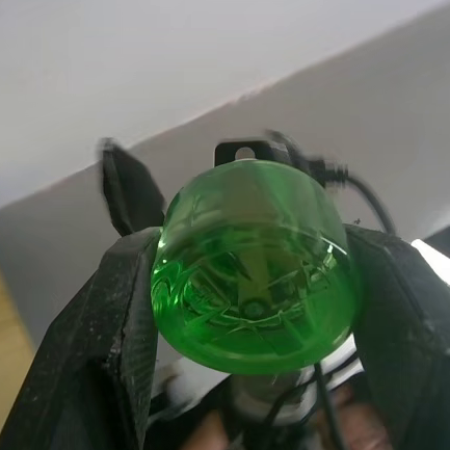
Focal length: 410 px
Q: What's the grasp width for the liquid bottle? Measure in centimeters.
A: 3.9 cm
Q: What's the camera depth reading for the liquid bottle? Measure in centimeters.
A: 7.9 cm
